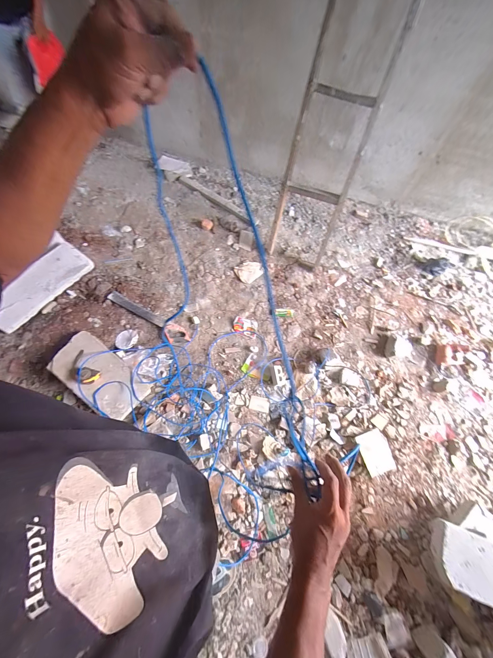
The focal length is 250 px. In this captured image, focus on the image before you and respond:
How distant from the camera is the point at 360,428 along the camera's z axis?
135.1 cm

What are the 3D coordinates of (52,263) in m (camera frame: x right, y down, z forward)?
(-1.037, -0.348, 1.349)

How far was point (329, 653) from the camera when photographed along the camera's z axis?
36.56 inches

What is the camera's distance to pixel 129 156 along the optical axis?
74.04 inches

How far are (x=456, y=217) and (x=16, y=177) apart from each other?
8.800ft

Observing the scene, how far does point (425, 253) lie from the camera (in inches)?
78.59

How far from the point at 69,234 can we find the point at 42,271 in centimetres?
35.9

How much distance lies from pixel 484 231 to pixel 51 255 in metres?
3.035

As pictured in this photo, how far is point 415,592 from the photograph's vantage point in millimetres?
1033

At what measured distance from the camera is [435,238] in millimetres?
2070

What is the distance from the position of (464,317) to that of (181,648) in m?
2.131

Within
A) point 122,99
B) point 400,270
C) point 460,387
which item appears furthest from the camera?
point 400,270

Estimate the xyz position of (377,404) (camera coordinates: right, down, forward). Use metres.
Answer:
(0.746, 0.429, 1.433)

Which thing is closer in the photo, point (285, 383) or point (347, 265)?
point (285, 383)

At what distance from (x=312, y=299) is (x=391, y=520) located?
124.3 centimetres

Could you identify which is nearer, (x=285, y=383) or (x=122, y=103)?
(x=122, y=103)

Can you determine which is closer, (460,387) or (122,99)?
(122,99)

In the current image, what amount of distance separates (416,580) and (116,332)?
179.9 centimetres

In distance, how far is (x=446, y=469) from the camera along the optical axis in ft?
4.138

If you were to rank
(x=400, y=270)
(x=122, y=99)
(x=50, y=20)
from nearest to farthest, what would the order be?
(x=122, y=99)
(x=50, y=20)
(x=400, y=270)

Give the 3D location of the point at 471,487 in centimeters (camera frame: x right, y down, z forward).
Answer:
(108.9, 76.6, 122.1)

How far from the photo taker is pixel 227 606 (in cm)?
97.1

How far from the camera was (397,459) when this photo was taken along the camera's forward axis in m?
1.287
